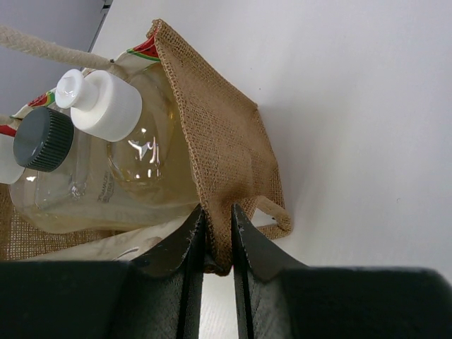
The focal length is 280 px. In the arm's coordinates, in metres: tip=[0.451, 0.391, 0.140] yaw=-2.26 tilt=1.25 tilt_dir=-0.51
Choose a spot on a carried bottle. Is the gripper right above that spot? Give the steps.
Carried bottle: pixel (135, 116)
Spot straight below the gripper: (219, 209)
Offset right in the picture: about -0.024 m
Offset up in the picture: about 0.041 m
Picture right, in the arm's axes = (cos(yaw), sin(yaw)) = (cos(-2.26), sin(-2.26)) = (-0.636, -0.772)
Picture up, in the arm's axes = (-sin(yaw), cos(yaw)) = (0.772, -0.636)
Move = offset right * picture right + offset up * picture up = -0.024 * (-0.636, -0.772) + 0.041 * (0.772, -0.636) = (0.047, -0.008) m
Goal = tip + move = (0.451, 0.391) + (0.047, -0.008) = (0.498, 0.383) m
Distance to move = sqrt(0.047^2 + (-0.008)^2) = 0.048 m
Lined up (within 0.02 m)? 0.048 >= 0.02, so no
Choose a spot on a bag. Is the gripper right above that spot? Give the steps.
Bag: pixel (234, 162)
Spot straight below the gripper: (219, 209)
Offset right in the picture: about 0.006 m
Offset up in the picture: about 0.029 m
Picture right, in the arm's axes = (cos(yaw), sin(yaw)) = (cos(-2.26), sin(-2.26)) = (-0.636, -0.772)
Picture up, in the arm's axes = (-sin(yaw), cos(yaw)) = (0.772, -0.636)
Move = offset right * picture right + offset up * picture up = 0.006 * (-0.636, -0.772) + 0.029 * (0.772, -0.636) = (0.019, -0.023) m
Goal = tip + move = (0.451, 0.391) + (0.019, -0.023) = (0.470, 0.368) m
Distance to move = sqrt(0.019^2 + (-0.023)^2) = 0.030 m
Lined up (within 0.02 m)? 0.030 >= 0.02, so no
